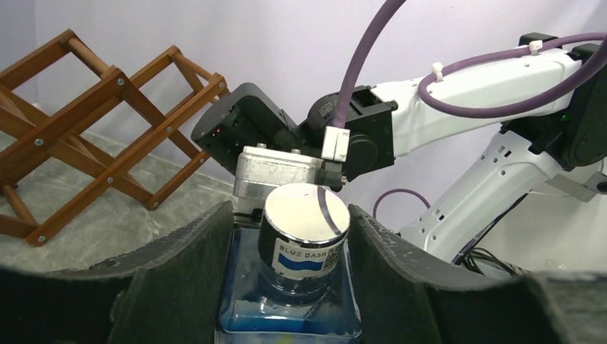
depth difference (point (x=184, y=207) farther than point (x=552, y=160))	226 mm.
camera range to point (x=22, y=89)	618 mm.
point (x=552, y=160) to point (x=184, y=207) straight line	532 mm.
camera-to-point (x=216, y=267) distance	115 mm.
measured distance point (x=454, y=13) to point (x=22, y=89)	844 mm.
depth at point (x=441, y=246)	382 mm.
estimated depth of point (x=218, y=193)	622 mm.
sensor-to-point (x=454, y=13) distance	537 mm.
